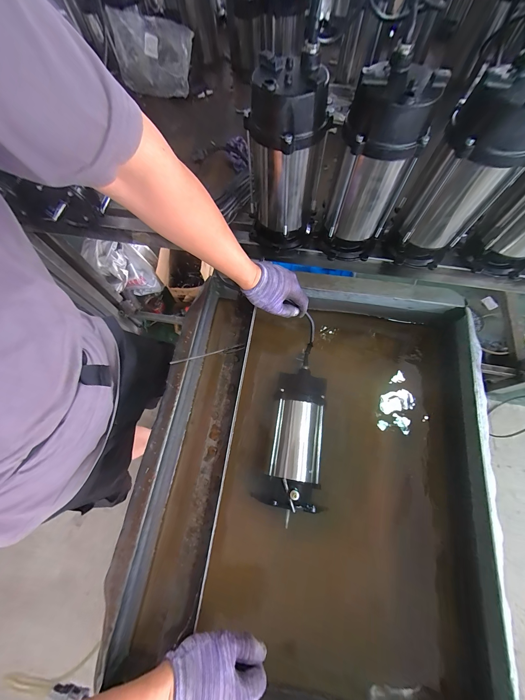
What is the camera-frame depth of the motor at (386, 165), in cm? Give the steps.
Edges: (410, 44), (335, 259)
True size across the line of sight ~ 41.9 cm
Size in pixels = sqrt((410 - 335)**2 + (259 - 44)**2) = 228 px
Focal length ~ 260 px
Depth = focal length * true size / size in pixels = 260 * 41.9 / 228 = 47.8 cm
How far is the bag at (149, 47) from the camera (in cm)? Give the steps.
Edges: (136, 6), (137, 93)
True size across the line of sight ~ 27.1 cm
Size in pixels = sqrt((137 - 136)**2 + (93 - 6)**2) = 87 px
Depth = focal length * true size / size in pixels = 260 * 27.1 / 87 = 81.0 cm
